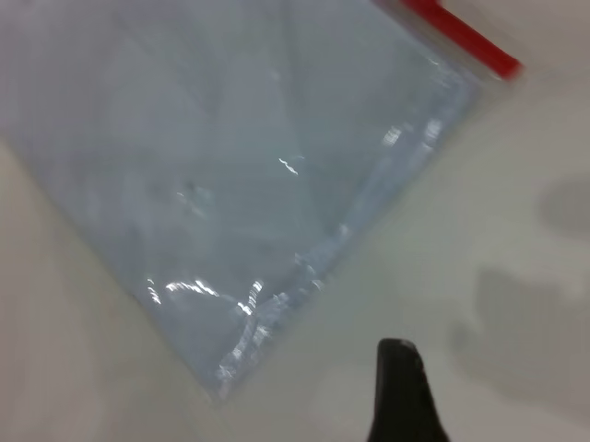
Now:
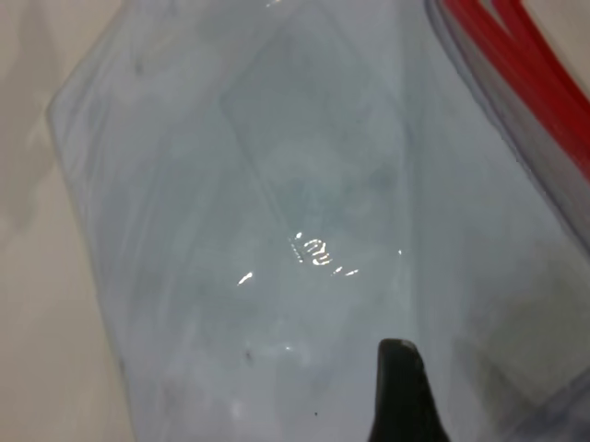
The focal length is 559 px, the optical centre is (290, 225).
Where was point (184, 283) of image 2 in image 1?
[119, 158]
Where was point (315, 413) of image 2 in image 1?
[245, 201]
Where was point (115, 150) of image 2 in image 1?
[17, 80]
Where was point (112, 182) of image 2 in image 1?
[21, 106]
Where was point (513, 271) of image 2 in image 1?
[341, 72]
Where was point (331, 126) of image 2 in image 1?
[205, 15]
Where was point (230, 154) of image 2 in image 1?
[129, 54]
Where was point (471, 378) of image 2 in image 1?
[332, 140]
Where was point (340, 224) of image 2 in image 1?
[230, 78]
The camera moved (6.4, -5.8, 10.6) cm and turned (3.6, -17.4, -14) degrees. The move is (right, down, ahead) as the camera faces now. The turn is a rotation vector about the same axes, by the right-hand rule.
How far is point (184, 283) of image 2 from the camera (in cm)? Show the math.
Match in image 1: (119, 158)
Lens distortion: small
Corrected for the turn = (119, 158) rotated by (-3.6, 17.4, 14) degrees = (309, 178)
Parallax in x = 309 − 184 = 125 px
Pixels from centre = 309 − 290 = 19 px
Depth = (focal length × move right − pixels from centre × move ahead) / parallax = (559 × 6.4 − 19 × 10.6) / 125 = (3577.6 − 201.4) / 125 = 3376.2 / 125 = 27.0 cm
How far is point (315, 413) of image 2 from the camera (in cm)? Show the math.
Match in image 1: (245, 201)
Lens distortion: small
Corrected for the turn = (245, 201) rotated by (-3.6, 17.4, 14) degrees = (418, 247)
Parallax in y = 247 − 413 = -166 px
Pixels from centre = 247 − 225 = 22 px
Depth = (focal length × move down − pixels from centre × move ahead) / parallax = (559 × (-5.8) − 22 × 10.6) / (-166) = (-3242.2 − 233.2) / (-166) = -3475.4 / (-166) = 20.9 cm
